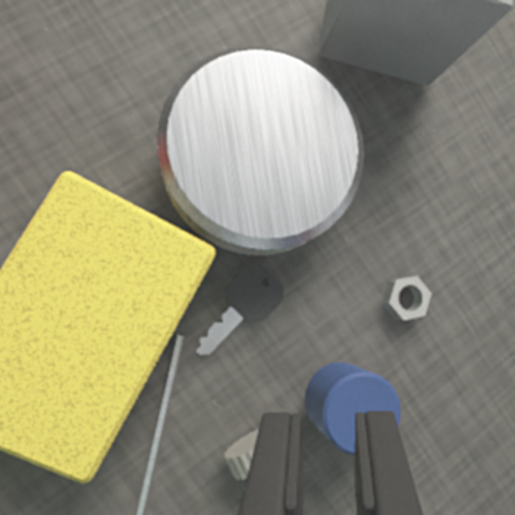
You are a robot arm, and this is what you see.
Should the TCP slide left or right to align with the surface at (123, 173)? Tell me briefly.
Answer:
To center on the surface at (123, 173), the arm must translate left.
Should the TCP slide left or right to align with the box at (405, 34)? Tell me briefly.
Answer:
To center on the box at (405, 34), the arm must translate right.
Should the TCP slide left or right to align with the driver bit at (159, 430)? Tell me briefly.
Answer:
To center on the driver bit at (159, 430), the arm must translate left.
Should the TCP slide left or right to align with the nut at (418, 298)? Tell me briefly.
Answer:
To center on the nut at (418, 298), the arm must translate right.
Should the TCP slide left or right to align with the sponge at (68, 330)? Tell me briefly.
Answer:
To center on the sponge at (68, 330), the arm must translate left.
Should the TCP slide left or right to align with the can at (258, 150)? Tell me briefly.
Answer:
To center on the can at (258, 150), the arm must translate left.
